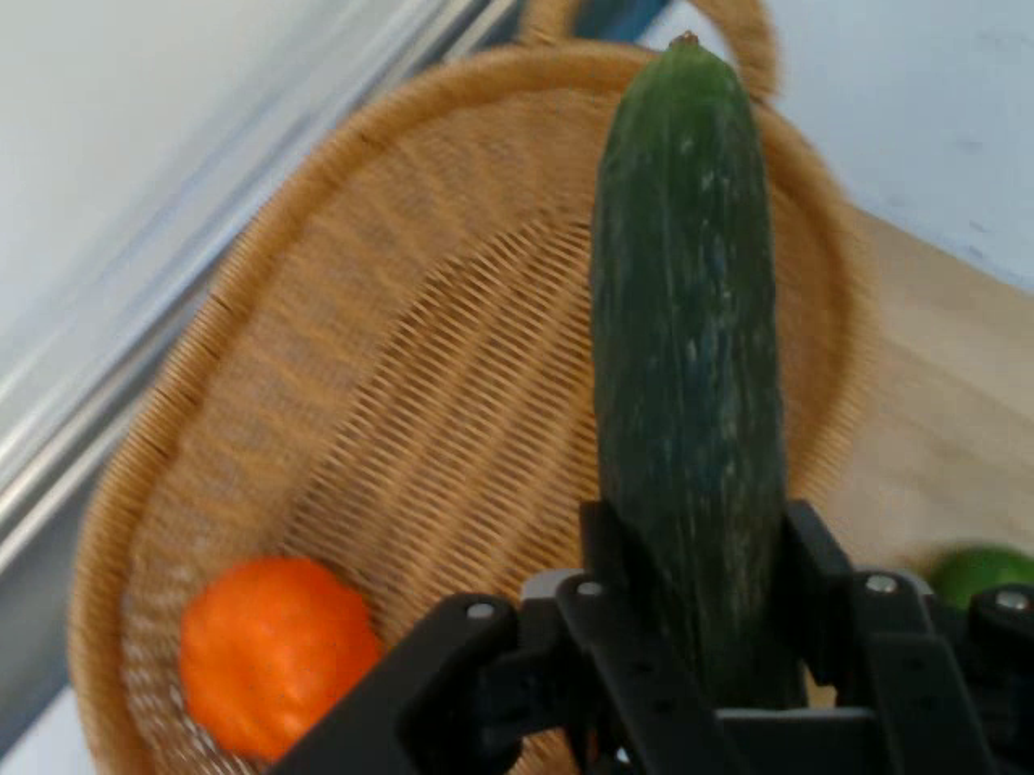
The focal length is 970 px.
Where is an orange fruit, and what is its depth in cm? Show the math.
Position in the image: (272, 651)
Endpoints: (193, 720), (341, 579)
Apparent size = √((341 - 193)² + (720 - 579)²) = 204 px
True size ≈ 7.8 cm
Depth = focal length × true size / apparent size = 970 × 7.8 / 204 = 37.1 cm
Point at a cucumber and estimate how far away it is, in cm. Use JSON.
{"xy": [687, 357], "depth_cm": 15.6}
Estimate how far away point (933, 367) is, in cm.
40.3
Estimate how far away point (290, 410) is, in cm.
45.2
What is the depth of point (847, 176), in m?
0.441
